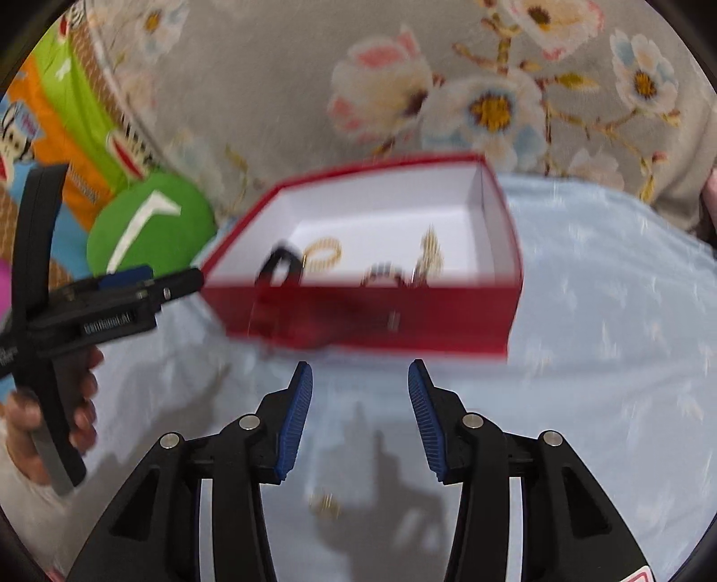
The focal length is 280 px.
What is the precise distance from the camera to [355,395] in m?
0.226

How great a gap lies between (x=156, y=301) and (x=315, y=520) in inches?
7.10

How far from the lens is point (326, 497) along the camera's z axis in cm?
16.4

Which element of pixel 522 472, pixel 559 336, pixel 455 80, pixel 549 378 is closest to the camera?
pixel 522 472

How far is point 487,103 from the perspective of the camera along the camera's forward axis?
12.00 inches

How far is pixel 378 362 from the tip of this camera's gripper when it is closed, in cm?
11.9

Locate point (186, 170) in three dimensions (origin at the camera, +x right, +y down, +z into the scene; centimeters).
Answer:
(-41.7, -31.4, 51.7)

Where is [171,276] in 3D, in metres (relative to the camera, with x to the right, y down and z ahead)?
(-0.121, -0.016, 0.148)

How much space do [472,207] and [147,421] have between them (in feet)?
1.723

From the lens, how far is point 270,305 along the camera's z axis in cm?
24.9

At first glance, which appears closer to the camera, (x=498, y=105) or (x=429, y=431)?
(x=429, y=431)

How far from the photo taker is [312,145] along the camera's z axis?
0.436 metres

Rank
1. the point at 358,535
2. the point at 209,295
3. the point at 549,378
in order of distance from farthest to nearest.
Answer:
the point at 209,295
the point at 549,378
the point at 358,535

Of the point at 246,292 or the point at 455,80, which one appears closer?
the point at 246,292

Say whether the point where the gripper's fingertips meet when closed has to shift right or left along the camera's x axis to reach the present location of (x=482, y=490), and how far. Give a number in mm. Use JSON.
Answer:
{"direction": "right", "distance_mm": 27}

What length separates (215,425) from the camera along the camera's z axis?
0.227m

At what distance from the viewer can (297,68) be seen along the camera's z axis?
31.1 cm

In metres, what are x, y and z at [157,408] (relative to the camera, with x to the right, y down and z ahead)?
(-0.249, 0.131, 0.255)

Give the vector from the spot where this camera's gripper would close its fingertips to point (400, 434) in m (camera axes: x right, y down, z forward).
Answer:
(0.029, 0.065, 0.064)

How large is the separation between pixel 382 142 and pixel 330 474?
461 mm

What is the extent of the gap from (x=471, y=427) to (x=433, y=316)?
138 millimetres

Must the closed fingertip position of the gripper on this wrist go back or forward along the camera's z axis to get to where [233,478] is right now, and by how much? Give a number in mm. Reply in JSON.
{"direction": "back", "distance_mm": 77}

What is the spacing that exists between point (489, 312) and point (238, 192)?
56.8 cm

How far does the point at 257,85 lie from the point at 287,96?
0.060m

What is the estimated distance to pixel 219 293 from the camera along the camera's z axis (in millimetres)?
262

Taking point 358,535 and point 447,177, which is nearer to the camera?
point 358,535

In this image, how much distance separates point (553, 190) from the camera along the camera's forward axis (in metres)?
0.322
